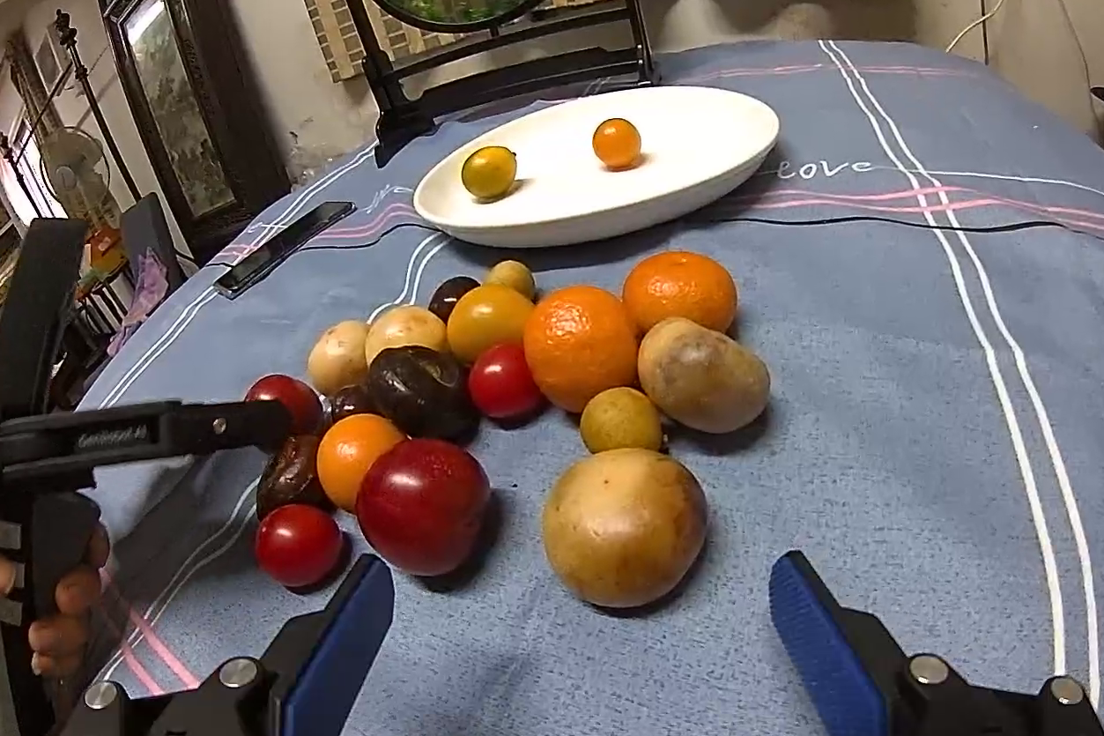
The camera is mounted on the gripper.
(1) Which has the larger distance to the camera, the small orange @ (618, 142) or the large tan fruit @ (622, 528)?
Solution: the small orange
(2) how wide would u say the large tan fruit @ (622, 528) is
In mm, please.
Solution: ~44 mm
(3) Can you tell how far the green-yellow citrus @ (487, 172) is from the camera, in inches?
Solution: ~13.8 in
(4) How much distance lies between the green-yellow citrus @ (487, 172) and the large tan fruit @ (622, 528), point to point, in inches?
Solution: ~12.1 in
